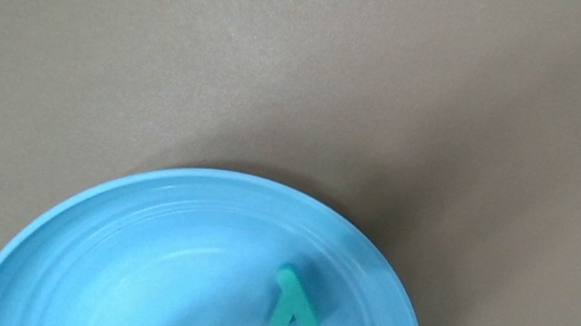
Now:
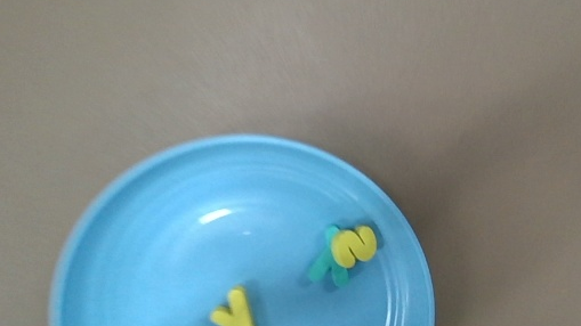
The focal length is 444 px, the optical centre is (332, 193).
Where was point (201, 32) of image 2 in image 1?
[106, 39]
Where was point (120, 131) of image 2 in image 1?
[18, 171]
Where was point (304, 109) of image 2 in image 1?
[246, 125]
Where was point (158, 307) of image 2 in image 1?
out of view
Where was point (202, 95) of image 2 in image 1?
[117, 117]
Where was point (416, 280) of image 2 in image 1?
[399, 320]
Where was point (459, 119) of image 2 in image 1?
[436, 119]
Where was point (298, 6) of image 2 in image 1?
out of view
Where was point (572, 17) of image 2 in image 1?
out of view
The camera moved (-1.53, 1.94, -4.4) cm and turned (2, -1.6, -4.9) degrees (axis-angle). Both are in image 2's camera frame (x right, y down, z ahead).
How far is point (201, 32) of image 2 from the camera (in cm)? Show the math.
In image 1: (106, 39)
Lens distortion: small
With the camera's turn undone = (106, 39) rotated by (-2, 1.6, 4.9) degrees = (137, 40)
Shift in x = 137 - 201 = -64 px
Pixels from centre = 137 - 332 = -195 px
Depth = (focal length * move right - pixels from centre * move ahead) / shift = (444 * (-1.53) - (-195) * (-4.4)) / (-64) = (-679.32 - 858) / (-64) = -1537.32 / (-64) = 24.0 cm
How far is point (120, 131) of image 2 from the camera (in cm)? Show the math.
In image 1: (18, 171)
Lens distortion: small
With the camera's turn undone = (18, 171) rotated by (-2, 1.6, 4.9) degrees = (39, 161)
Shift in x = 39 - 120 = -81 px
Pixels from centre = 39 - 332 = -293 px
Depth = (focal length * move right - pixels from centre * move ahead) / shift = (444 * (-1.53) - (-293) * (-4.4)) / (-81) = (-679.32 - 1289.2) / (-81) = -1968.52 / (-81) = 24.3 cm
